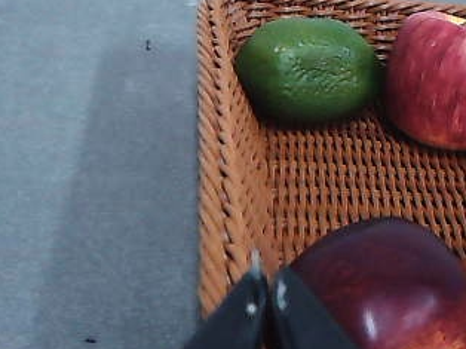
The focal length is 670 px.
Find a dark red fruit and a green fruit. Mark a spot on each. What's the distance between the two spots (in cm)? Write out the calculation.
Dark red fruit: at (401, 305), depth ≈ 19.7 cm
Green fruit: at (307, 67), depth ≈ 34.8 cm
Offset in the image plane ≈ 8.5 cm
Depth offset = 34.8 - 19.7 = 15.1 cm
Straight-line distance = sqrt(offset in the image plane^2 + depth offset^2) = sqrt(8.5^2 + 15.1^2) = 17.3 cm
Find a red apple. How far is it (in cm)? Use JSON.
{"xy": [454, 79], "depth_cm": 33.6}
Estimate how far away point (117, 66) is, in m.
0.439
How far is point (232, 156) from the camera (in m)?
0.253
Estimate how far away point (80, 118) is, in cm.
38.2
